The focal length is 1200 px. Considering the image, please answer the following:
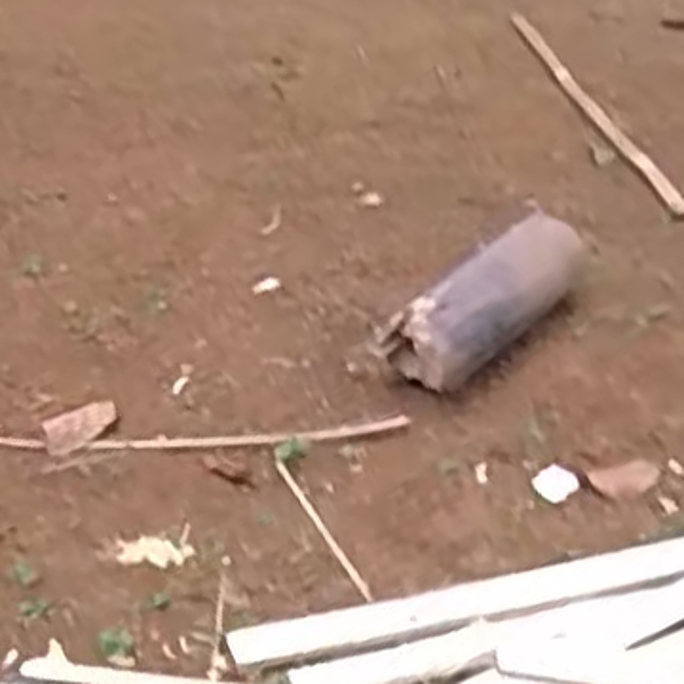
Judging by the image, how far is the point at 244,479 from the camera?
124.7 cm

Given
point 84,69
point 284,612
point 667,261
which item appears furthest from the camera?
point 84,69

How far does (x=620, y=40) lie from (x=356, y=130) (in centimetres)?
66.0

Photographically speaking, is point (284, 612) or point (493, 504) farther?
point (493, 504)

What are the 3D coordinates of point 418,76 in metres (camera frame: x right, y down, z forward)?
(0.135, -0.467, 2.137)

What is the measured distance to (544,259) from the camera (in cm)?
146.6

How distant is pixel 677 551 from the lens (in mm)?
1133

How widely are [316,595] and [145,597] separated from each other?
0.157 meters

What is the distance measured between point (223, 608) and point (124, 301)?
555 millimetres

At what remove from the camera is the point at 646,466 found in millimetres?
1318

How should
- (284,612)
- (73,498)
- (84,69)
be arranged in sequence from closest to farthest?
(284,612) < (73,498) < (84,69)

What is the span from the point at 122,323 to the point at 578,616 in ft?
2.240

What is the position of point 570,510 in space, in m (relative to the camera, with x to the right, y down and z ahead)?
(0.238, 0.175, 1.255)

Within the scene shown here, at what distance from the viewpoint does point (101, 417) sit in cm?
131.0

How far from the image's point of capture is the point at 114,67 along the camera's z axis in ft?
7.035

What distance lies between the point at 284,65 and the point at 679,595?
1.331 meters

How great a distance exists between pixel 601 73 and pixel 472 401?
1.051 meters

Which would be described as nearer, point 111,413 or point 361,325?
point 111,413

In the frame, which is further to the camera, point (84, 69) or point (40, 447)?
point (84, 69)

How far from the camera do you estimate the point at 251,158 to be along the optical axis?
1829mm

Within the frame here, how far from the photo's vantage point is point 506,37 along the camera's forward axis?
2.298 meters

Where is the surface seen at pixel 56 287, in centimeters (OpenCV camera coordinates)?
(-36.7, -6.9, 153.7)

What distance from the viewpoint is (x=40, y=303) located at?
59.41 inches
